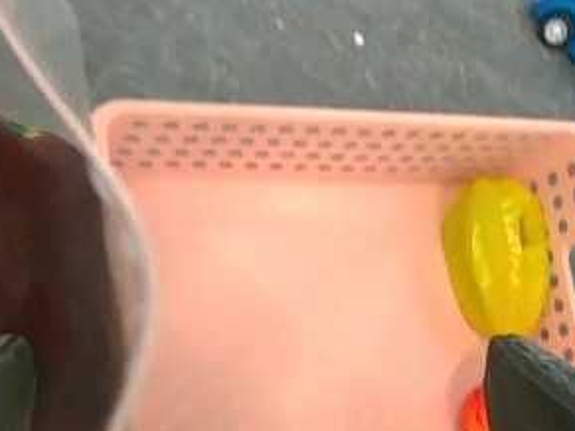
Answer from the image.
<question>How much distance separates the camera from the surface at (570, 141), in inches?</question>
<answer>19.5 in</answer>
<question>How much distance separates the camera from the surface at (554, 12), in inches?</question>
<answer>24.0 in</answer>
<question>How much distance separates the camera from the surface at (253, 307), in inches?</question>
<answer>18.3 in</answer>
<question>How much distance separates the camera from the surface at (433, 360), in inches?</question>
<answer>19.7 in</answer>
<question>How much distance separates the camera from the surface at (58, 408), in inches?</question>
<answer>6.1 in</answer>
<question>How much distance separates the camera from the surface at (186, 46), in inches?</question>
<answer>19.7 in</answer>
